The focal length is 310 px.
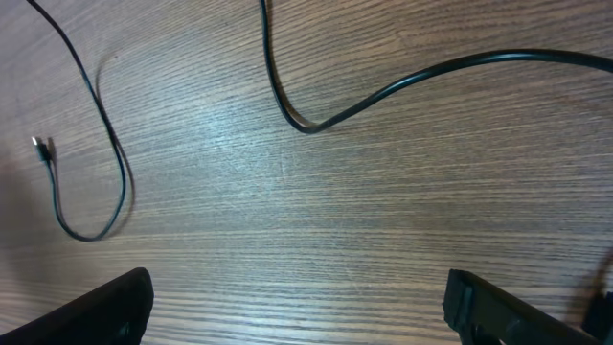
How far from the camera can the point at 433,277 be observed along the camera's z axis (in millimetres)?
162

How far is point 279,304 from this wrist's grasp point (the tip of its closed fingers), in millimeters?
121

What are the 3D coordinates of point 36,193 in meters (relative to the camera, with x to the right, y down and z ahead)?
(-0.268, 0.021, 0.309)

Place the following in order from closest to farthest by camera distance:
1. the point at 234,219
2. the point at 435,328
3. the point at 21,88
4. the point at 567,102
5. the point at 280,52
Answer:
the point at 567,102, the point at 435,328, the point at 280,52, the point at 234,219, the point at 21,88

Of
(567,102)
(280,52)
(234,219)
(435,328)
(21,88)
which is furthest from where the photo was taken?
(21,88)

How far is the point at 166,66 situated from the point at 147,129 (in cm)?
5.0

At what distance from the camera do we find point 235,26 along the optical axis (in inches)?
7.78

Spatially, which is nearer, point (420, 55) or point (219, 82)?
point (420, 55)

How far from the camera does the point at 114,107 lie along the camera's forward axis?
0.251 meters

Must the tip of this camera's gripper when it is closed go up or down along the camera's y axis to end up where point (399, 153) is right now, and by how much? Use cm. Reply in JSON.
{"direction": "up", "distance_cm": 4.4}

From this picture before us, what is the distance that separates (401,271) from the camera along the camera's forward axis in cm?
16.9

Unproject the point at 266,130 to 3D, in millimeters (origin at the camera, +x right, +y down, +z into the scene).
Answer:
(-23, -26, 195)

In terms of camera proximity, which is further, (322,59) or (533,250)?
(322,59)

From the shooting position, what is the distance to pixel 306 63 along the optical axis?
0.180 metres

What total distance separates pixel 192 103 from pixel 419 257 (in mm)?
175

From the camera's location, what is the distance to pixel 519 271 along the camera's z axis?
0.480ft

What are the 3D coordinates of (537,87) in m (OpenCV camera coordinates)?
(0.104, -0.037, 0.137)

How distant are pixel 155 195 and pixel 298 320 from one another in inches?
5.59

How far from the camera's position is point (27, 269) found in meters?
0.330

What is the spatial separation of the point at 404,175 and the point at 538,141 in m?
0.061

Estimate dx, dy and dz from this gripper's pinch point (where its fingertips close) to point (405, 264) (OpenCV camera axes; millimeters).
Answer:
(55, 16, 73)

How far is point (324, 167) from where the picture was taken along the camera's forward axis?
182 mm

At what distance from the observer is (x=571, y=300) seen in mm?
139

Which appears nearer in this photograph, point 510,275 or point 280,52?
point 510,275

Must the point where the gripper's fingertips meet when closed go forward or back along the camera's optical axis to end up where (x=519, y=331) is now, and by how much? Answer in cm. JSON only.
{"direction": "back", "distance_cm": 2.8}

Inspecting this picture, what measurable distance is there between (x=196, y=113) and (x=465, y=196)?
0.176m

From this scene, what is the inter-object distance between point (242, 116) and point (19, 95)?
267mm
